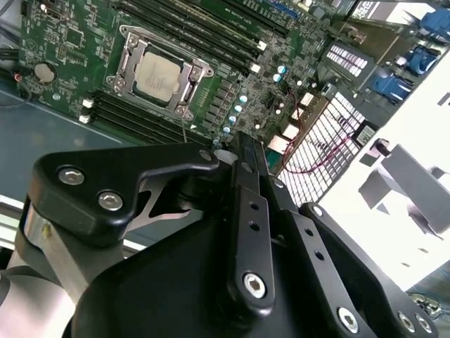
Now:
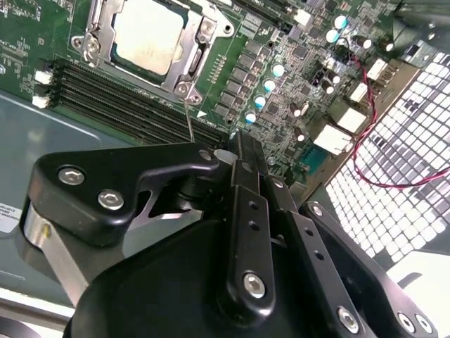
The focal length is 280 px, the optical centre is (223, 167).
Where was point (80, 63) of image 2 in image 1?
[111, 93]
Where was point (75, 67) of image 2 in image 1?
[108, 96]
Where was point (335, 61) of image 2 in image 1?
[281, 92]
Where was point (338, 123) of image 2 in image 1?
[283, 134]
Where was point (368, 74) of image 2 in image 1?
[301, 102]
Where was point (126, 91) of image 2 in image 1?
[141, 111]
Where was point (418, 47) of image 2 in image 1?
[328, 87]
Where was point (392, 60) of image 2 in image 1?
[317, 93]
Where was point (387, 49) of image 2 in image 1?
[313, 86]
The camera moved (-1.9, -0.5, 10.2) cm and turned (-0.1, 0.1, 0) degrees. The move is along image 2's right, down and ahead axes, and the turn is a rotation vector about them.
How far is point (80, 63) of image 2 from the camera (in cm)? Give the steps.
Match in image 1: (111, 93)
Lens distortion: small
Corrected for the turn = (111, 93) rotated by (0.1, -0.1, 0) degrees = (110, 92)
Disparity in x = 110 - 80 = 30 px
Pixels from centre = 110 - 223 = -113 px
Depth = (focal length * move right - pixels from centre * move ahead) / disparity = (280 * (-1.9) - (-113) * 10.2) / 30 = (-532 - (-1152.6)) / 30 = 620.6 / 30 = 20.7 cm
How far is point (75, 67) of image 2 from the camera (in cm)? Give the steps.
Match in image 1: (108, 96)
Lens distortion: small
Corrected for the turn = (108, 96) rotated by (0.1, -0.1, 0) degrees = (107, 95)
Disparity in x = 107 - 75 = 32 px
Pixels from centre = 107 - 223 = -116 px
Depth = (focal length * move right - pixels from centre * move ahead) / disparity = (280 * (-1.9) - (-116) * 10.2) / 32 = (-532 - (-1183.2)) / 32 = 651.2 / 32 = 20.4 cm
